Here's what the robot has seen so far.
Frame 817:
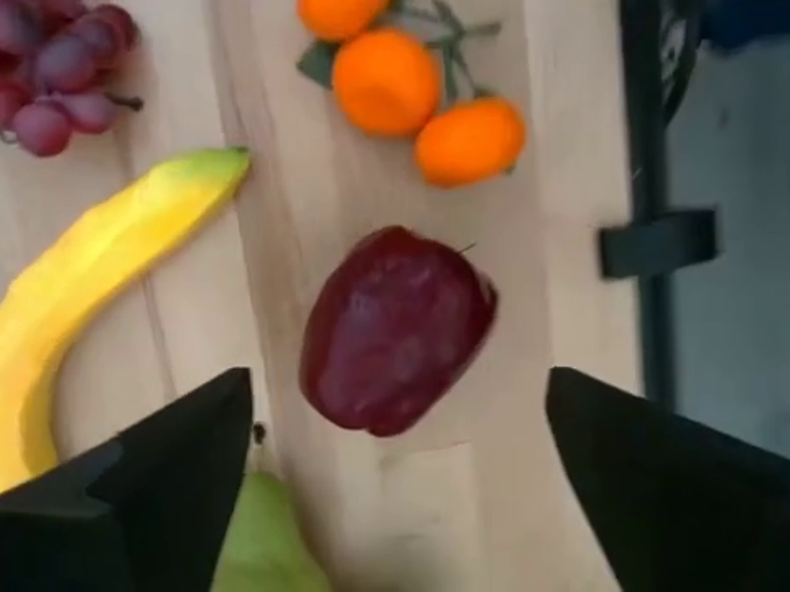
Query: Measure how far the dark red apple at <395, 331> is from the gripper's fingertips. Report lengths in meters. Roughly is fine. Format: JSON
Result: {"answer_m": 0.08}
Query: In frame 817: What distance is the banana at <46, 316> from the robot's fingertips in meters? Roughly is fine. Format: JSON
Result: {"answer_m": 0.16}
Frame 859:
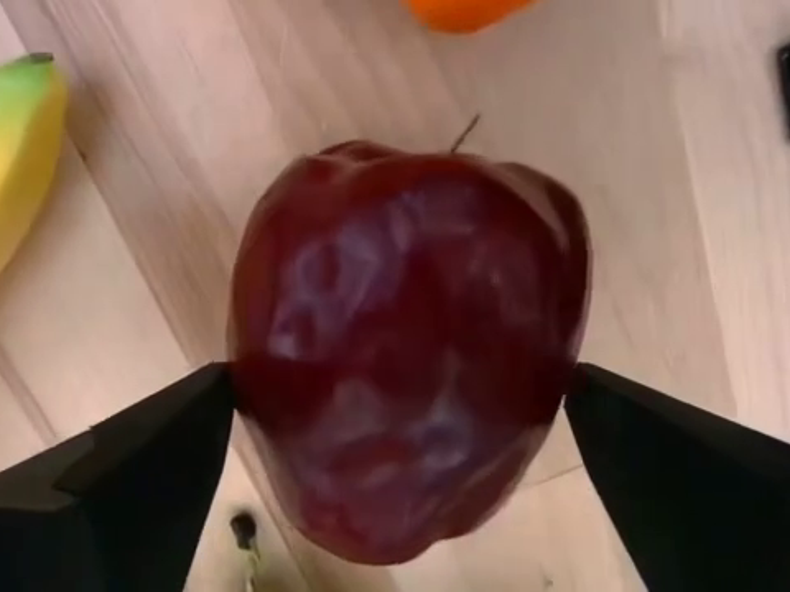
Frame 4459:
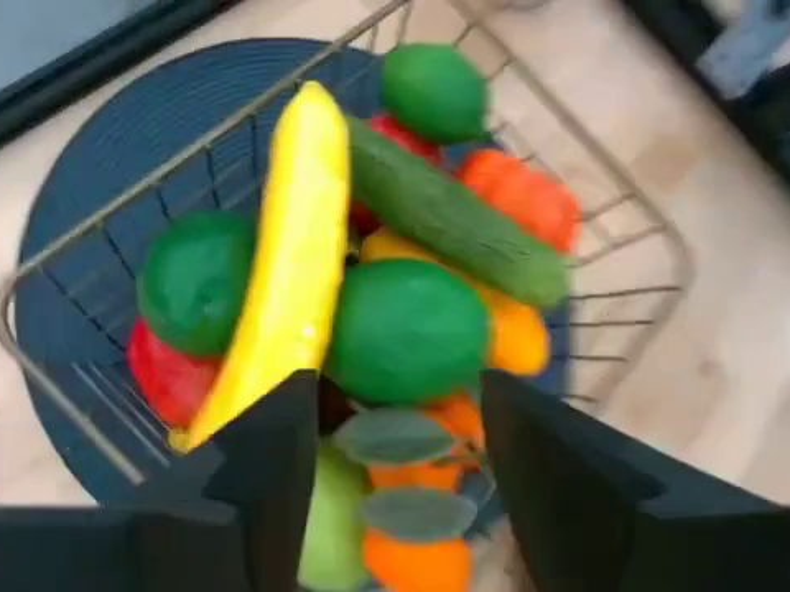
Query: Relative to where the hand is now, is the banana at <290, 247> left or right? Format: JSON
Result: {"answer": "left"}
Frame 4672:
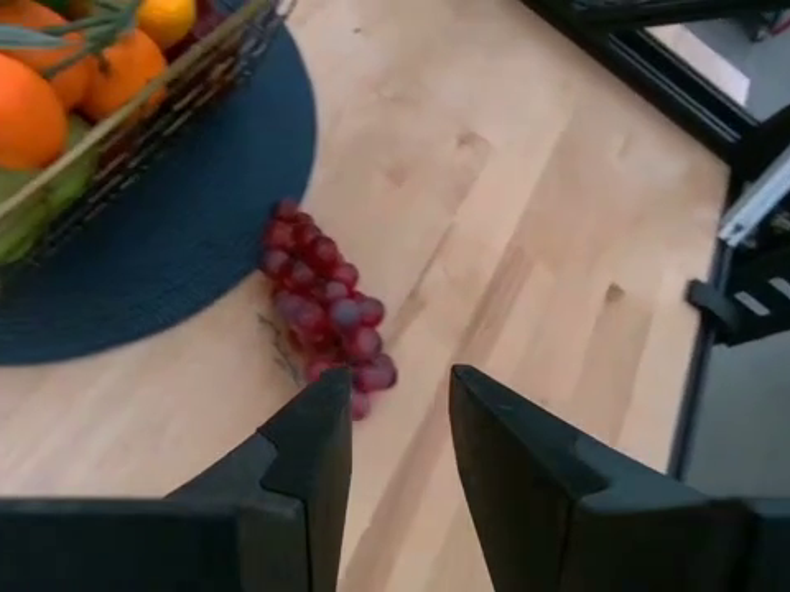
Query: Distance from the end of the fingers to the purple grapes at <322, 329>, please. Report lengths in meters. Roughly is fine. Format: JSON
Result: {"answer_m": 0.18}
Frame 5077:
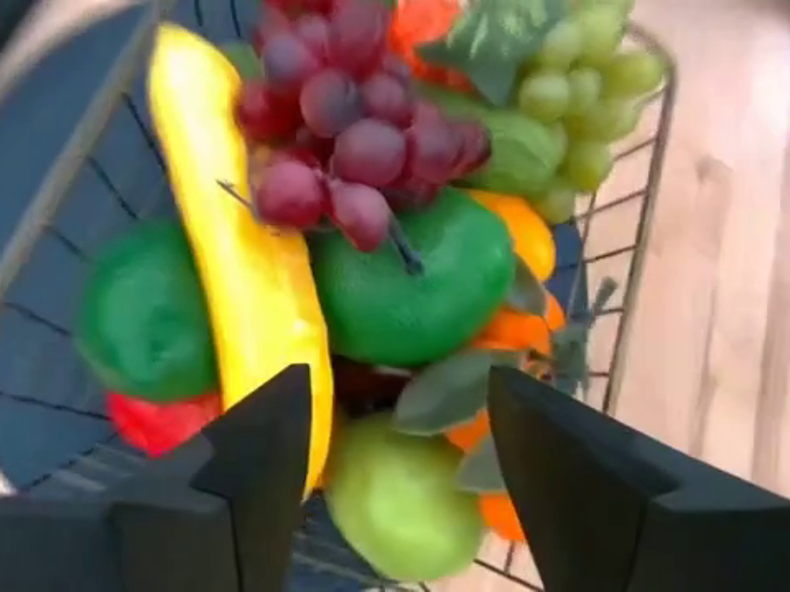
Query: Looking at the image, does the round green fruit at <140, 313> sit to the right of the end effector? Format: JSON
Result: {"answer": false}
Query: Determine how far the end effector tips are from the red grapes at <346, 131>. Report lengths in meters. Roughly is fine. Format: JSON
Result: {"answer_m": 0.07}
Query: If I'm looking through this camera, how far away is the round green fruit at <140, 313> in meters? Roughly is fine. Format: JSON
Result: {"answer_m": 0.17}
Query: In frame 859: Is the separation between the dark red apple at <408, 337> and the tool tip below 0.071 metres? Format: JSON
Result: {"answer": true}
